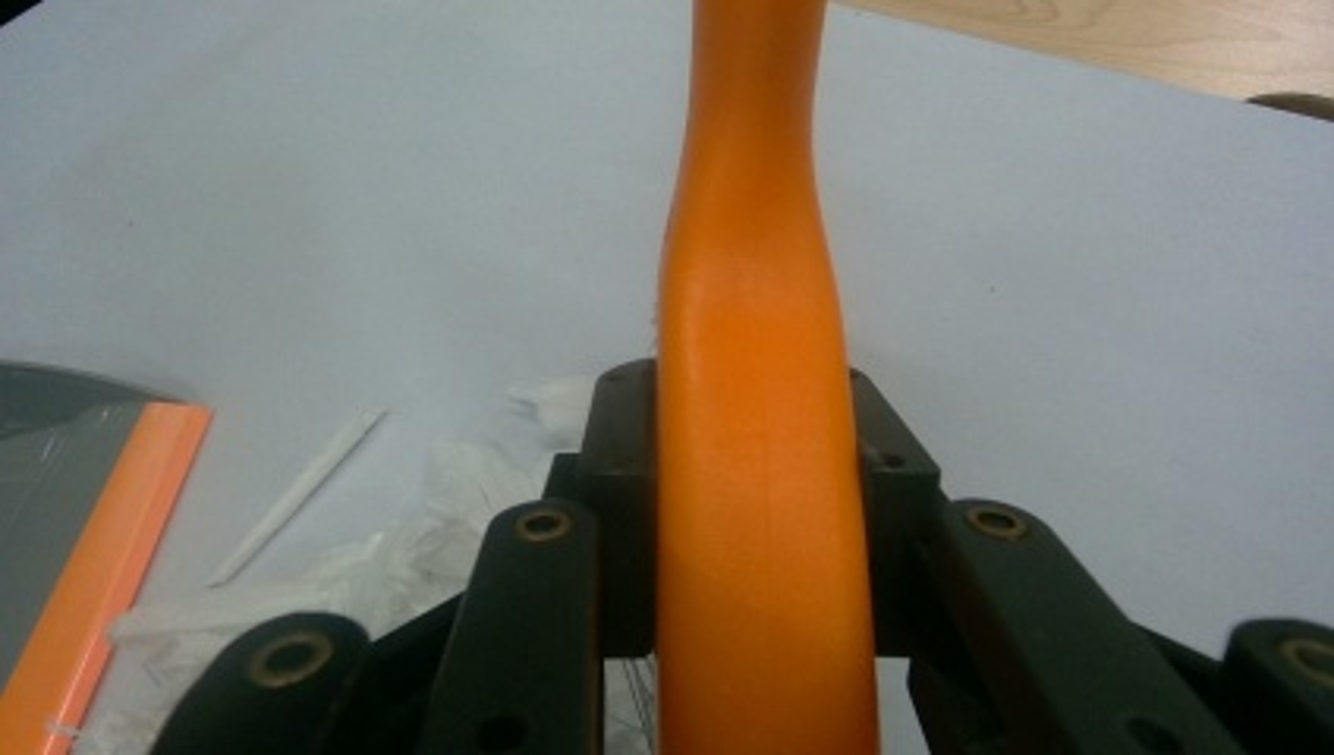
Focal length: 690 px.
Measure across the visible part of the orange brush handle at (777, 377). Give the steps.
Physical size: about 2.3 cm
Endpoints: (659, 377), (847, 377)
Size in pixels = 847 - 659 = 188 px
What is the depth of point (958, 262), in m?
0.189
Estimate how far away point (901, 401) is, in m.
0.170
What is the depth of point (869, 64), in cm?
23.6
